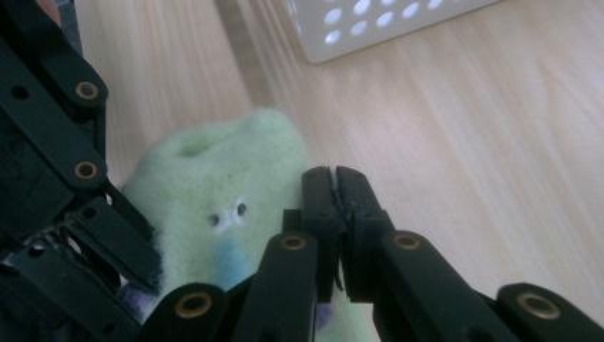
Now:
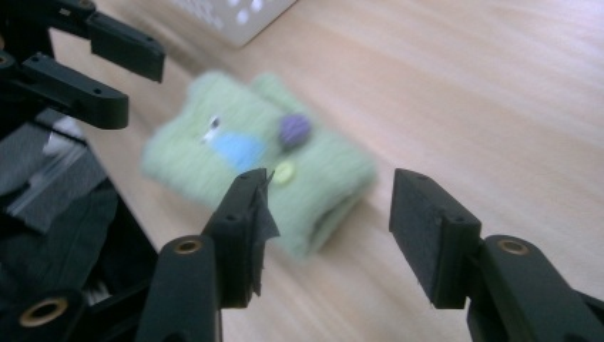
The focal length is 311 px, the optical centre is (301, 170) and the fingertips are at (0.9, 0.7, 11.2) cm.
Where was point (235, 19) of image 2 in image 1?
[323, 36]
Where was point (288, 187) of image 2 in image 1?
out of view
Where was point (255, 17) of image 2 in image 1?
[347, 41]
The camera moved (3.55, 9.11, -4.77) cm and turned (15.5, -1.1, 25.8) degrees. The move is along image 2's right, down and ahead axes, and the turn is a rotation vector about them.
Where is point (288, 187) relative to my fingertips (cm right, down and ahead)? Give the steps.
Same point in image 1: out of view, so can't triangulate
Estimated depth: about 13.0 cm
Right of the camera = (x - centre x) * depth / focal length = (288 - 301) * 13.0 / 311 = -0.5 cm
Down from the camera = (y - centre y) * depth / focal length = (187 - 170) * 13.0 / 311 = 0.7 cm
Offset = (right, down, depth) - fingertips = (-0.5, 0.7, 13.0) - (0.9, 0.7, 11.2) = (-1.4, 0.0, 1.8) cm
Between the fingers? no
